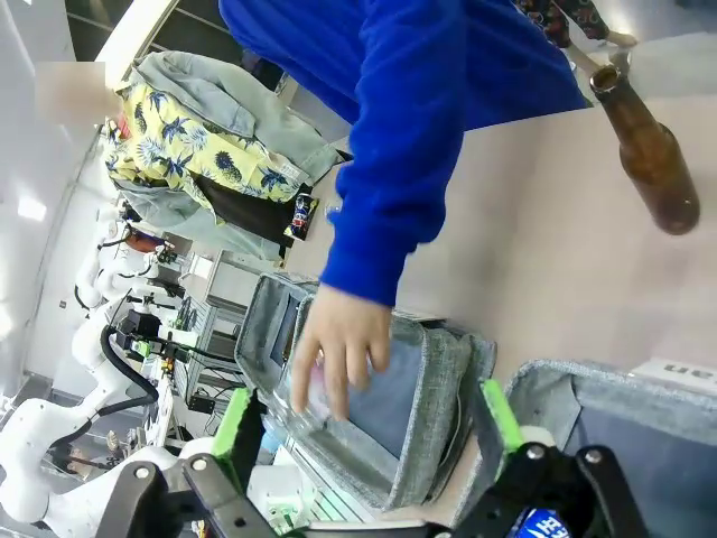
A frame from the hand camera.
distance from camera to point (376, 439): 54.7 centimeters
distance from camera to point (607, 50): 130.5 centimeters
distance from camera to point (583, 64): 131.0 centimeters
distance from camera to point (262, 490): 86.1 centimeters
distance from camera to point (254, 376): 83.6 centimeters
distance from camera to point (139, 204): 115.2 centimeters
